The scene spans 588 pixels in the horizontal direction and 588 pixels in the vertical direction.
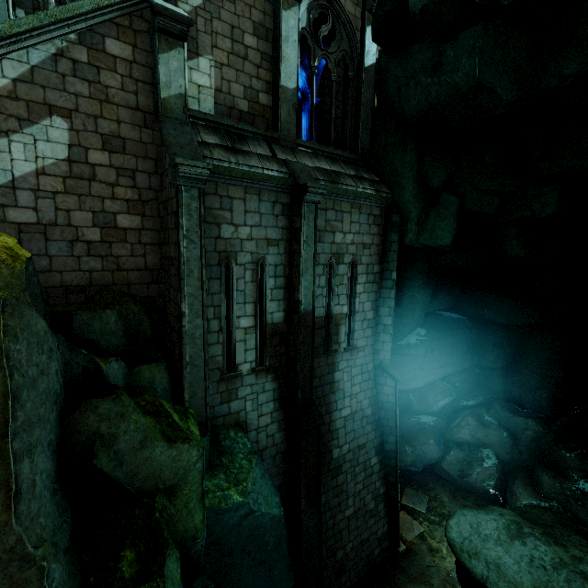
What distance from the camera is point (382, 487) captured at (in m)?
11.5

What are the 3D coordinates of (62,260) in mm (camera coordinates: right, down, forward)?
(-4987, -721, 6320)

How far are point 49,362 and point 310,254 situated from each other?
596cm

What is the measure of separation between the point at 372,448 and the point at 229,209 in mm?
9951

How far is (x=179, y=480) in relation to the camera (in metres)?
4.46

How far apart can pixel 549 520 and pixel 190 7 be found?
1591 centimetres

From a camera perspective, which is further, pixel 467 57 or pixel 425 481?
pixel 425 481

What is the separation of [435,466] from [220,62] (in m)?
20.0

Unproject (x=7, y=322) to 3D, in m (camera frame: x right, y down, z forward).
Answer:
(-2.91, 0.29, 2.99)

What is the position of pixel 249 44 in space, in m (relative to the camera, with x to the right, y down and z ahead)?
(-1.20, -6.73, 7.94)

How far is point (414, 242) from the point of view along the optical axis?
10.2m

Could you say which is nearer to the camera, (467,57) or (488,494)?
(467,57)

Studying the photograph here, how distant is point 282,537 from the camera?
678 cm

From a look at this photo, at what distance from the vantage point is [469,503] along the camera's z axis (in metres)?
14.5

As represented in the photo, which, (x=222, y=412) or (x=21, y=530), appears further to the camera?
(x=222, y=412)

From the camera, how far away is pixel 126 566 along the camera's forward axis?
3473mm

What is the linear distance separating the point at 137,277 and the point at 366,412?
29.2ft

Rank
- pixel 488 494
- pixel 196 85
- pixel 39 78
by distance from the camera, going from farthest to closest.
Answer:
1. pixel 488 494
2. pixel 196 85
3. pixel 39 78

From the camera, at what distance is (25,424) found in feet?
9.68

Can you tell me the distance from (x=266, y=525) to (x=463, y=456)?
13564 millimetres

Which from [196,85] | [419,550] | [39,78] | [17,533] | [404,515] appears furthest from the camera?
[404,515]

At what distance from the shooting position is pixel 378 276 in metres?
10.6

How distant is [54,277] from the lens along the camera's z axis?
6285 millimetres
